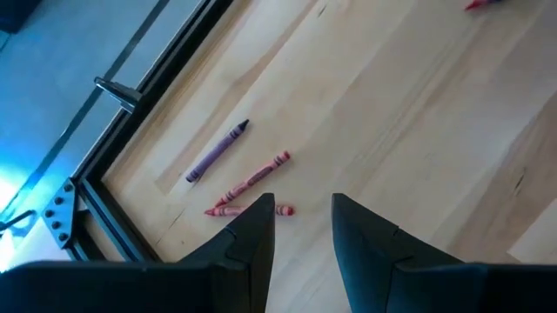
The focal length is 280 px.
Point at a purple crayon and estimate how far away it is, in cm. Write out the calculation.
Position in the image: (237, 131)
Edge pixels: (188, 181), (248, 119)
Apparent size = sqrt((248 - 188)**2 + (181 - 119)**2) = 86 px
Physical size ~ 9.3 cm
Depth = focal length * physical size / apparent size = 280 * 9.3 / 86 = 30.3 cm
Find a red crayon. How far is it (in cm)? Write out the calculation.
Position in the image: (279, 160)
Edge pixels: (215, 206), (288, 153)
Apparent size = sqrt((288 - 215)**2 + (206 - 153)**2) = 90 px
Physical size ~ 9.3 cm
Depth = focal length * physical size / apparent size = 280 * 9.3 / 90 = 28.9 cm
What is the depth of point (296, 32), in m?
0.301
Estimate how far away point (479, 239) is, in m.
0.214
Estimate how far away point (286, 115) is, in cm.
28.6
